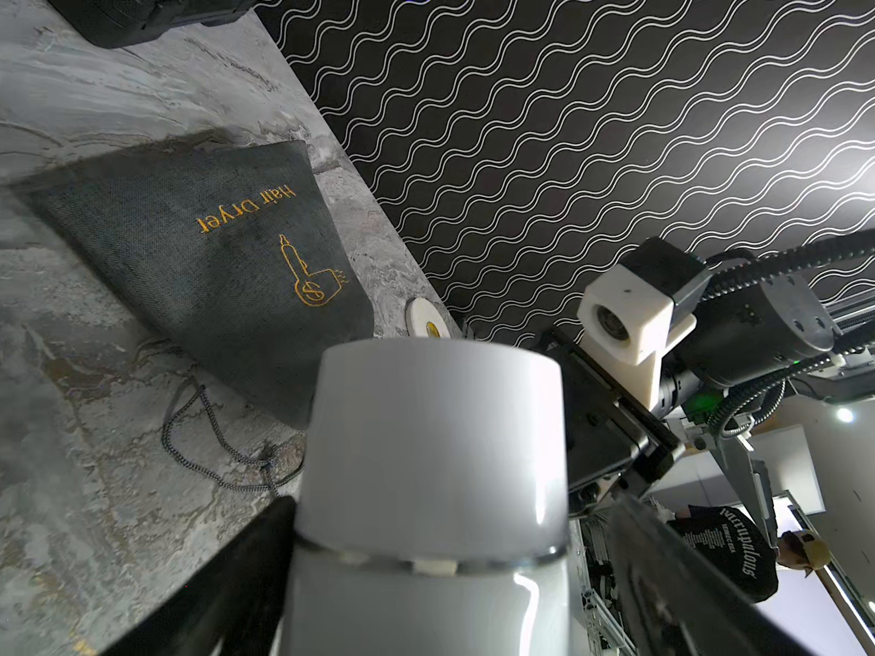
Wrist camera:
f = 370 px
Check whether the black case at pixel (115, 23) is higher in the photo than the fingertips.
Yes.
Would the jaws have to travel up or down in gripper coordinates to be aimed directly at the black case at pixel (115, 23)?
To aim directly at the black case at pixel (115, 23), the end effector must shift, in its own frame, up.
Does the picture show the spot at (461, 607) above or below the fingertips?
The spot at (461, 607) appears below the fingertips in the picture.
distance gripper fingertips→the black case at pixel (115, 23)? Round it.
From the end effector fingertips to the black case at pixel (115, 23) it is 41 cm.
